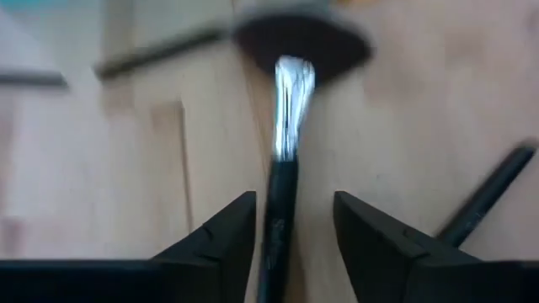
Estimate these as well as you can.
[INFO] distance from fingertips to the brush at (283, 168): 0.6in
